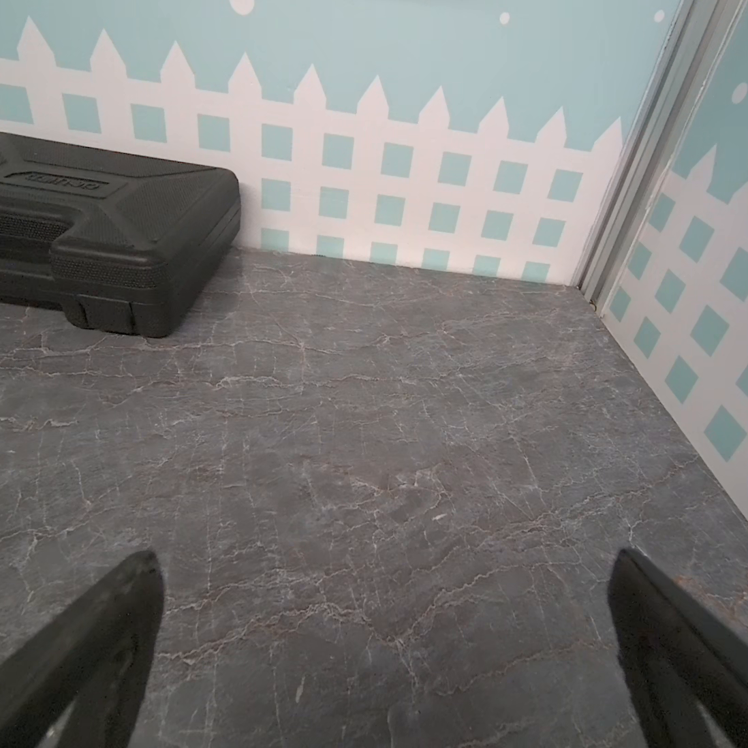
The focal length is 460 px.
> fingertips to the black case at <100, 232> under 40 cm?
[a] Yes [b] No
a
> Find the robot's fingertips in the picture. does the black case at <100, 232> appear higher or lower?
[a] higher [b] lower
a
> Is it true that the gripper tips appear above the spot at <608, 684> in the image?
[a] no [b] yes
b
